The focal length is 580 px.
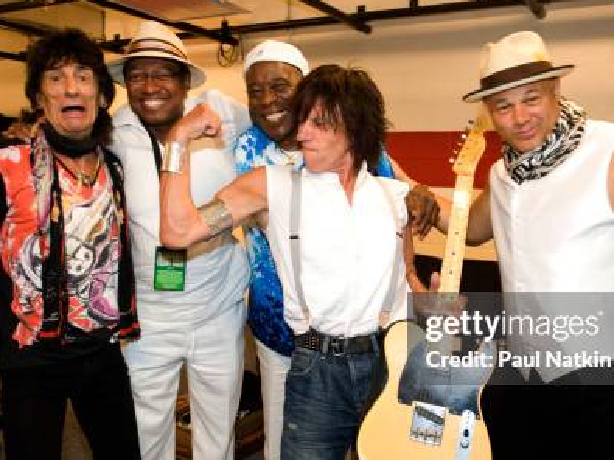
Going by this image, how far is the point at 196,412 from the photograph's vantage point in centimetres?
244

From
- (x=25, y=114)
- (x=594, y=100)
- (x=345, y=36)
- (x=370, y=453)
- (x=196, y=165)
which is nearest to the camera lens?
(x=370, y=453)

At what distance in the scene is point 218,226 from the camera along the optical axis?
182cm

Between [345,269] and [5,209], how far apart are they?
3.42 feet

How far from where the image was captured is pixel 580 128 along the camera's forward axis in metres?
1.80

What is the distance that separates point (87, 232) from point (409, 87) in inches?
153

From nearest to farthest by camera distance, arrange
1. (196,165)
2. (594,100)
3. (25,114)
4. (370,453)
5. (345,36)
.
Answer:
(370,453) < (25,114) < (196,165) < (594,100) < (345,36)

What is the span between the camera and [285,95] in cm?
237

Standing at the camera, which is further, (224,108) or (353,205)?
(224,108)

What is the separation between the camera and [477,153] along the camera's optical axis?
2100 millimetres

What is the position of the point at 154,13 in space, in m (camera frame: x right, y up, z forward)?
(-1.15, 1.64, 4.42)

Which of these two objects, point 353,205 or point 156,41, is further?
point 156,41

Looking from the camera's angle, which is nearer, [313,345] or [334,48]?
[313,345]

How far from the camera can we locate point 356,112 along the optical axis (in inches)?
70.1

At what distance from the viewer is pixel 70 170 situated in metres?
1.89

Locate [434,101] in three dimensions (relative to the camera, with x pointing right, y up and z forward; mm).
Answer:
(1118, 1123, 5059)

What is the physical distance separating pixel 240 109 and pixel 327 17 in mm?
3091

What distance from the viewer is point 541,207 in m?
1.82

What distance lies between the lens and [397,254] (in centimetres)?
183

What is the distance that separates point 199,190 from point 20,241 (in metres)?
0.71

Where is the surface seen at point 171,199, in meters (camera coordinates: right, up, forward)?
(-0.41, 0.09, 1.78)

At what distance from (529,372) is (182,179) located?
51.9 inches

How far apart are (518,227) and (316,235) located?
680mm
